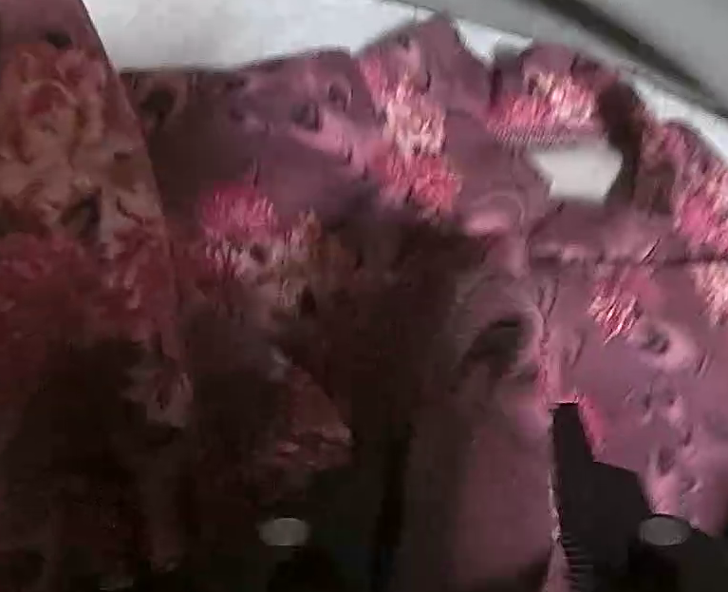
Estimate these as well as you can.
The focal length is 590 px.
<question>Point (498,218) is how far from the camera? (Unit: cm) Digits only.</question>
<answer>18.9</answer>
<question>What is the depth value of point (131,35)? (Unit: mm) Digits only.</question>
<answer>202</answer>
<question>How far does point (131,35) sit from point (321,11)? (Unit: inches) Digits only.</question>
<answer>3.1</answer>
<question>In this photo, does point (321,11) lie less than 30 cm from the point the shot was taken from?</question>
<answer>Yes</answer>
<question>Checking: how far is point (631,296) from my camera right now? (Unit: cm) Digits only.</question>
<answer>19.6</answer>
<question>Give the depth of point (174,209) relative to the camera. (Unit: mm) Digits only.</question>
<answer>164</answer>
